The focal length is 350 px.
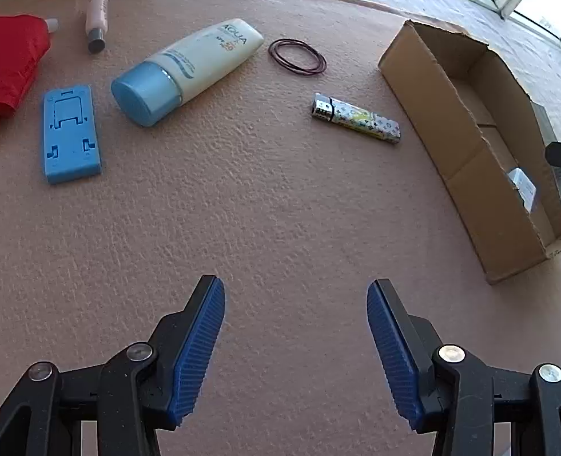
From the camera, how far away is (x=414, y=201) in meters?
0.25

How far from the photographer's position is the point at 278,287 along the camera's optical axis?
7.63 inches

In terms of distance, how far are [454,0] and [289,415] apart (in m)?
0.81

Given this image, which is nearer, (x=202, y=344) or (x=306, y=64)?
(x=202, y=344)

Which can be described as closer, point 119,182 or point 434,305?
point 119,182

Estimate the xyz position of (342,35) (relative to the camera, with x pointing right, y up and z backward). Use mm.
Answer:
(65, 201, -329)

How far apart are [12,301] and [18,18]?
0.20m

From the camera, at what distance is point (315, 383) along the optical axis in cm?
17.6

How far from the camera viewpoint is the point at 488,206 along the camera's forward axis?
231 millimetres

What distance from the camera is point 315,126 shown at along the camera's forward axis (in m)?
0.25

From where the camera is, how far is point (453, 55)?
1.080ft

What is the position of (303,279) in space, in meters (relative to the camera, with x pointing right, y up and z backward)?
(0.013, -0.029, -0.200)

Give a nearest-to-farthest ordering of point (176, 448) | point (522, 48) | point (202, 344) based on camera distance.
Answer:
point (202, 344) < point (176, 448) < point (522, 48)

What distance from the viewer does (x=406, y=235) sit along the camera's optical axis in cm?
23.8

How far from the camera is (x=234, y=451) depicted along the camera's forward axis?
0.15 m

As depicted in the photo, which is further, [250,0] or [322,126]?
[250,0]

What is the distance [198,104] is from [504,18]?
38.29 inches

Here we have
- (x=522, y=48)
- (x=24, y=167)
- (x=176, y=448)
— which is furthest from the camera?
(x=522, y=48)

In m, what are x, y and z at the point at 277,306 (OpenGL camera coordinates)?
(-0.002, -0.043, -0.189)

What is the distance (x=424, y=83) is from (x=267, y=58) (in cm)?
13.6

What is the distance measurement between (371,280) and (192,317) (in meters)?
0.15

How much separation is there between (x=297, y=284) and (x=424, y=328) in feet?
0.40

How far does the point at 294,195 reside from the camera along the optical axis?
22.3cm
